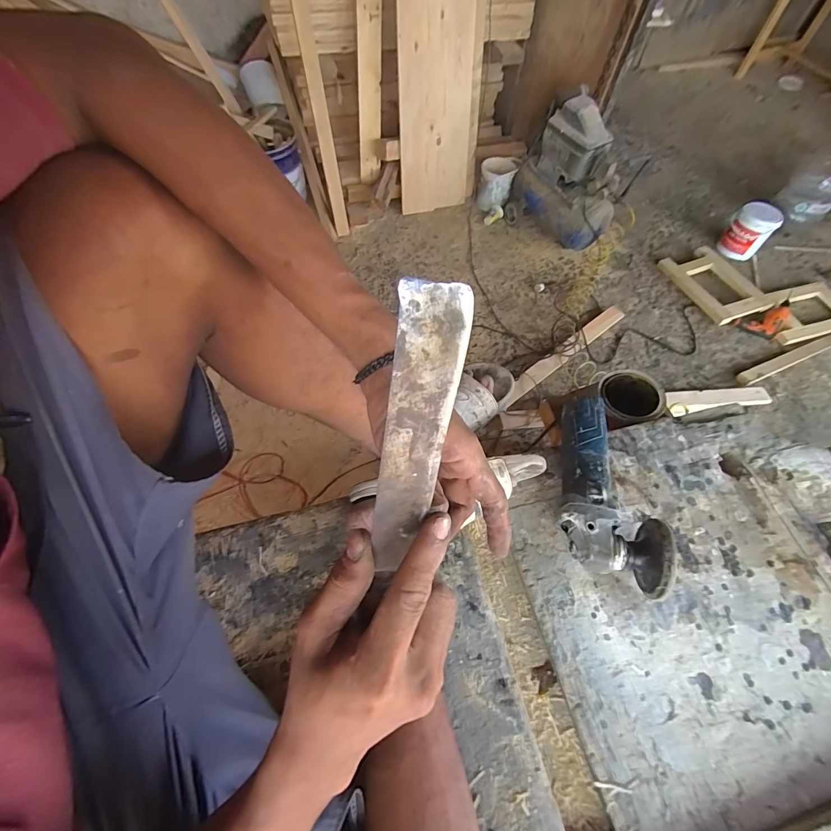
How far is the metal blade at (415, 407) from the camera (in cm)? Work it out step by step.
Opposite edges: (424, 279), (393, 572)
Actual span ≈ 13.7 cm
Apparent span = sqrt((424 - 393)^2 + (572 - 279)^2) = 295 px
Focal length ≈ 390 px
Depth = focal length * actual span / apparent span = 390 * 13.7 / 295 = 18.1 cm
